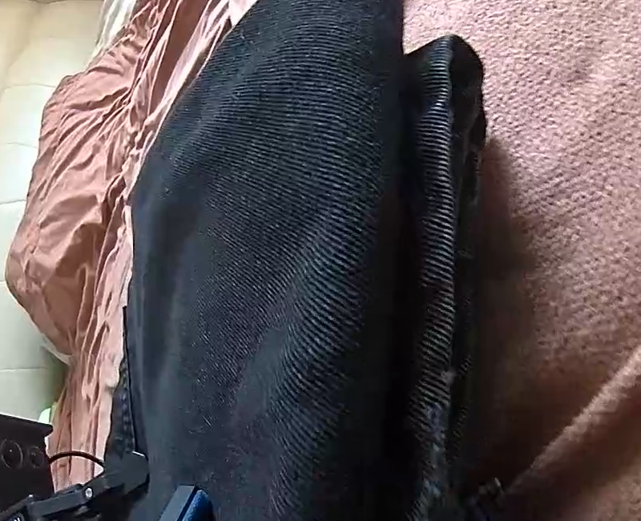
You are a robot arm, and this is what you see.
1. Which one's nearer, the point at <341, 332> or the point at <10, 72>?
The point at <341, 332>, by the look of it.
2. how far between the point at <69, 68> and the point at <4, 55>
It comes to 0.23 metres.
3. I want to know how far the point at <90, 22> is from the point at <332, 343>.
Just about 1.70 metres.
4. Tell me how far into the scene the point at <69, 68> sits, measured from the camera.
1.30 metres from the camera.
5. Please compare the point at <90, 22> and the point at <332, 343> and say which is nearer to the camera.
Pretty sure it's the point at <332, 343>.
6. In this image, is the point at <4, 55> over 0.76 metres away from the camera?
yes
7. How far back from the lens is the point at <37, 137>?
Estimated at 1.20 metres.
